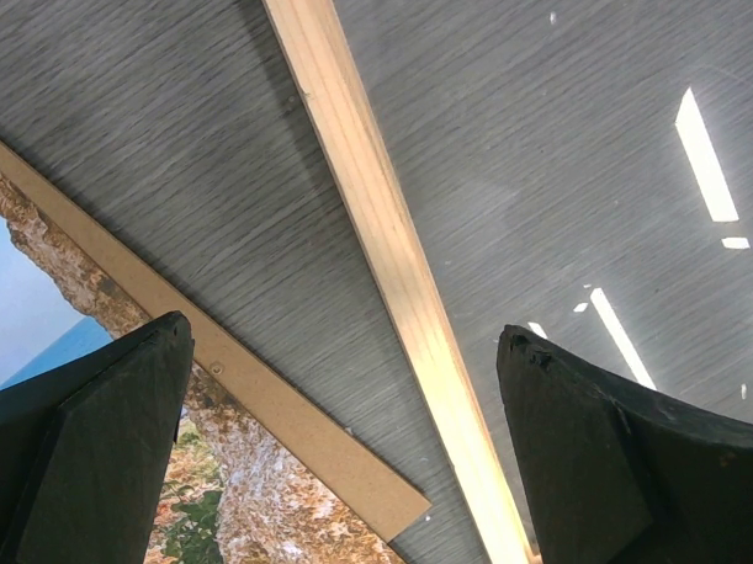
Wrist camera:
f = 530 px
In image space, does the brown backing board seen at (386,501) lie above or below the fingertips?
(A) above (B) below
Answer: B
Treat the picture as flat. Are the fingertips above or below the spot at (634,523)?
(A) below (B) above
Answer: B
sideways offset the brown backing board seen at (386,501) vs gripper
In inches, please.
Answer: 0.7 in right
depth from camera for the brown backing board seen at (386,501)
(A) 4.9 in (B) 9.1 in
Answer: B
